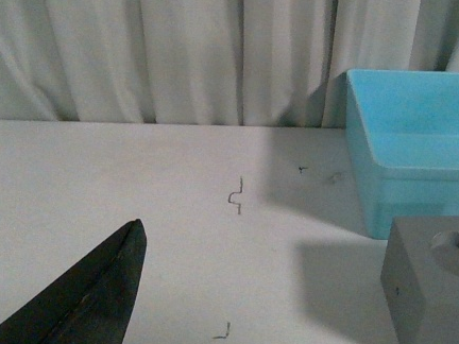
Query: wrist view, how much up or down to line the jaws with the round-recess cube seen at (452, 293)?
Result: 7.0 in down
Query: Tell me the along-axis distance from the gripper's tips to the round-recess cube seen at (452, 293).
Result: About 5.0 in
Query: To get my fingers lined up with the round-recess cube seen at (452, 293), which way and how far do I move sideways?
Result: 4.7 in right
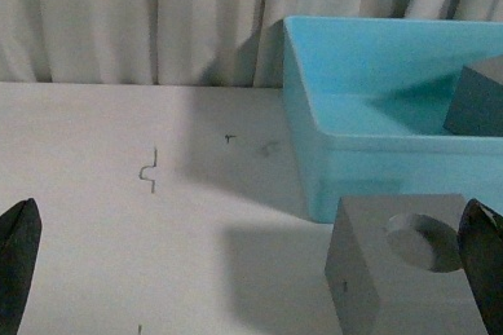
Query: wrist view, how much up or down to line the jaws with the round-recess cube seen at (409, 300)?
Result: 7.1 in down
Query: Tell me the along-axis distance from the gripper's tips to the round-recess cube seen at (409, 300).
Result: About 4.7 in
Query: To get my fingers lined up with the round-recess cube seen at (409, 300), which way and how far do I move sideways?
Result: 4.6 in right
